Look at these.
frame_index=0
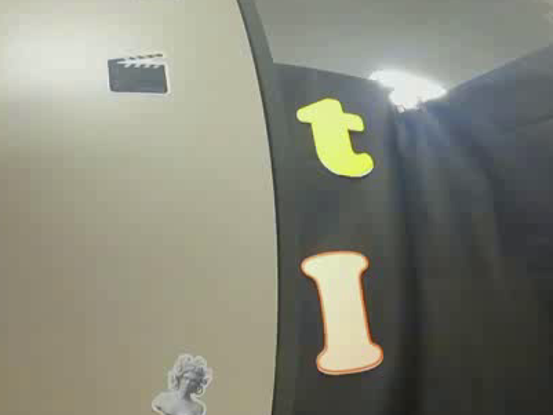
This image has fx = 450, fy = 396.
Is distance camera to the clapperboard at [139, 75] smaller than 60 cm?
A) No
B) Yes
B)
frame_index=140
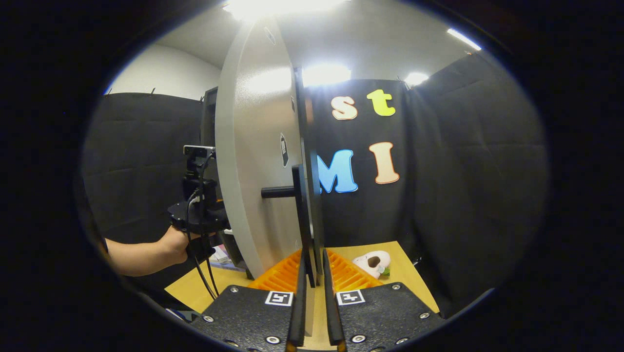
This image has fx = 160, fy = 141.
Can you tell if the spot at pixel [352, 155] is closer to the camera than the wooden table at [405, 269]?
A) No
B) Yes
A)
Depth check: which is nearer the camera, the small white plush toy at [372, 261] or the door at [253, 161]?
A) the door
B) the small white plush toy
A)
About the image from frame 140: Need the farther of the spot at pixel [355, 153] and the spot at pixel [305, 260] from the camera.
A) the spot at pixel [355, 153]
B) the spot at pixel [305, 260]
A)
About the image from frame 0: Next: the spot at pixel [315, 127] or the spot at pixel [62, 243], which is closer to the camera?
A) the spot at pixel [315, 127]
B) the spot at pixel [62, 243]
B)
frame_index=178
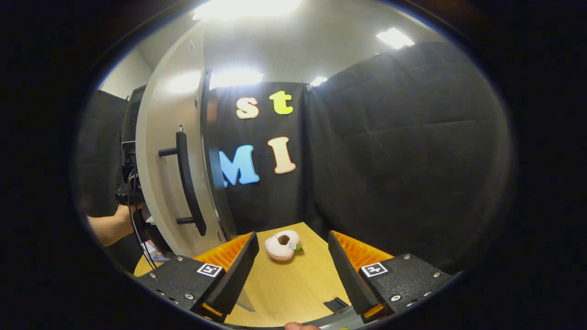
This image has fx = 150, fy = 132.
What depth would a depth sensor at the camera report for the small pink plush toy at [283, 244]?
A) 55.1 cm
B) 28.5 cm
A)
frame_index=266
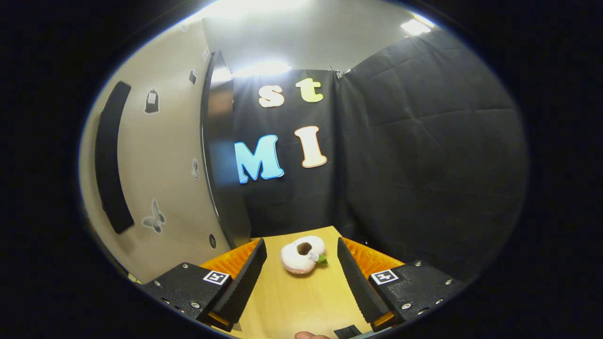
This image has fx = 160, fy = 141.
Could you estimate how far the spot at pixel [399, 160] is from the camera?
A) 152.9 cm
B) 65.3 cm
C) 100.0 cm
B)
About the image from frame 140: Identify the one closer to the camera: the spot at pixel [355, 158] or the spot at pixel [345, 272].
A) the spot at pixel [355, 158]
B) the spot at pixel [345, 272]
B)
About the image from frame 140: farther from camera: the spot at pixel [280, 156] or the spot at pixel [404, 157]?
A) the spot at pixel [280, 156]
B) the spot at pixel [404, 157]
B)
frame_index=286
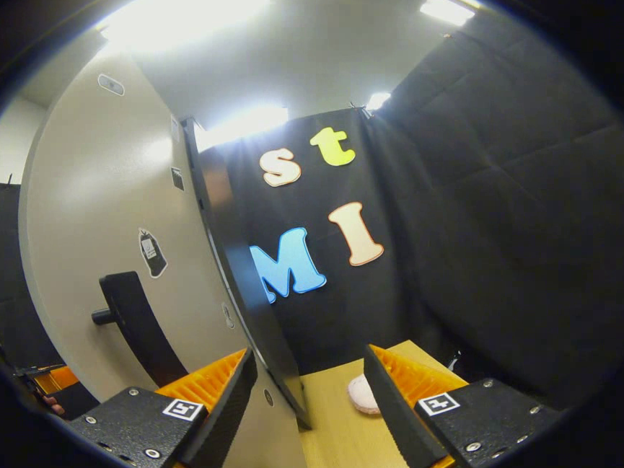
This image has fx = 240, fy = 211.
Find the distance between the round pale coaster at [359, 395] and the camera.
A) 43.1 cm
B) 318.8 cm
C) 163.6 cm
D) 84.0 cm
A)
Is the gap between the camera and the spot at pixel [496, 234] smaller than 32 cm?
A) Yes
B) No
B)
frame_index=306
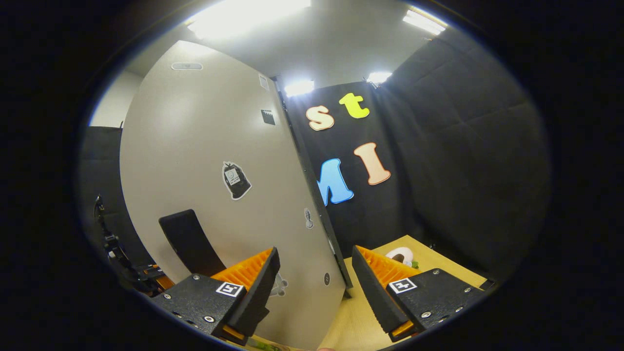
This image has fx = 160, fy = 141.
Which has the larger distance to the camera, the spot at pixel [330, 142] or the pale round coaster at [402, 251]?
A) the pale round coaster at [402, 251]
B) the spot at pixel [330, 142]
B)
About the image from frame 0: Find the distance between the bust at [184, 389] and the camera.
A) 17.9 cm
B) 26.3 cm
B)
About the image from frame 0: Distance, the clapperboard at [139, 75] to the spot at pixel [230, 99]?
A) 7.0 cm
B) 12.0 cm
A)
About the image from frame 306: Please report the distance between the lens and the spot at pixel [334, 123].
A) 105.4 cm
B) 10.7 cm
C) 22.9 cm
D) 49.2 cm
A)
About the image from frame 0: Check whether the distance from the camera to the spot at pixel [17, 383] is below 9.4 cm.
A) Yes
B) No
B)
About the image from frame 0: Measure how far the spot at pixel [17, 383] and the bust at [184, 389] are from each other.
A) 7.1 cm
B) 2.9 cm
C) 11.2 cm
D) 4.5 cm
C)
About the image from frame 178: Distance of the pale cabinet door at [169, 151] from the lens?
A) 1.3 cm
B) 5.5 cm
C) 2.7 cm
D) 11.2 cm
D)
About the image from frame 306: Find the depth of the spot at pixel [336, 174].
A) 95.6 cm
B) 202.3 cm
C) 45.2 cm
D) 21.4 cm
A)
